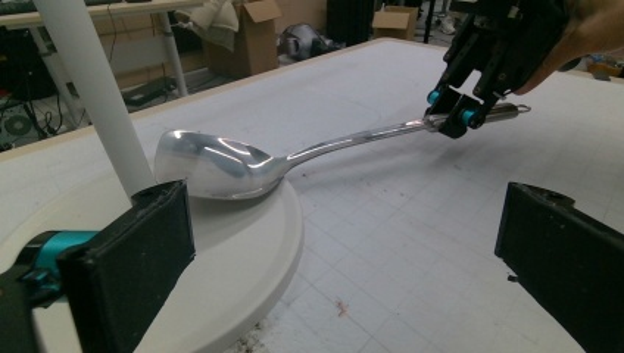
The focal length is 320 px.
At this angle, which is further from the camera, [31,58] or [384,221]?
[31,58]

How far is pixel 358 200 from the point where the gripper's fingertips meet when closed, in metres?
0.162

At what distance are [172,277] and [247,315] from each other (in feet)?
0.379

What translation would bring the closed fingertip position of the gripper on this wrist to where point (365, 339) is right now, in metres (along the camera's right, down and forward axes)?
(0.020, 0.083, 0.063)

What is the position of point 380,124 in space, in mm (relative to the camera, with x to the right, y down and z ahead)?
(82, -63, 384)

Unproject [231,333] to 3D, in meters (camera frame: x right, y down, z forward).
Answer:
(-0.044, 0.085, 0.173)

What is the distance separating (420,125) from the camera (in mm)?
308

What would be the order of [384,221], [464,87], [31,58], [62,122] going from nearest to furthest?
[384,221]
[464,87]
[62,122]
[31,58]

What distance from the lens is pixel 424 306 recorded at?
0.192m

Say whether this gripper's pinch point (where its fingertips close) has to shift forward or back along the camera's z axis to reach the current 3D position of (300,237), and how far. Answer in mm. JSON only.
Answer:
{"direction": "forward", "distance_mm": 113}

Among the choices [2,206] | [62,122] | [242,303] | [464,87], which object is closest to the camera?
[242,303]

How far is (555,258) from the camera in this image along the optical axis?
0.237ft

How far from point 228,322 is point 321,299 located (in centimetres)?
5.6

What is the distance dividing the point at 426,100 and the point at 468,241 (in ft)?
0.854

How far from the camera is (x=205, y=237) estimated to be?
227 mm

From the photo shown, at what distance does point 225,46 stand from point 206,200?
2226 mm

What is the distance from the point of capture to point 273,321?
18.6 cm

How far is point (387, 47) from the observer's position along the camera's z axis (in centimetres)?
66.9

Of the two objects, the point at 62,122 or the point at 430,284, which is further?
the point at 62,122

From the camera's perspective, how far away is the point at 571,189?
0.913 ft

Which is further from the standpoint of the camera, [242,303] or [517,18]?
[517,18]

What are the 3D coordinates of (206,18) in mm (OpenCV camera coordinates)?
(-668, -1002, 2012)

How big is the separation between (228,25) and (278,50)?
652mm

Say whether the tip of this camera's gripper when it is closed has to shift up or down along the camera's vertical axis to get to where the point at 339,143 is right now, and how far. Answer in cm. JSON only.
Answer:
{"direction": "up", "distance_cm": 3.8}

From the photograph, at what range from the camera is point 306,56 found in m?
2.634

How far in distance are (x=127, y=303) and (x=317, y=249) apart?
176 mm

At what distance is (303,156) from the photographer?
0.284 m
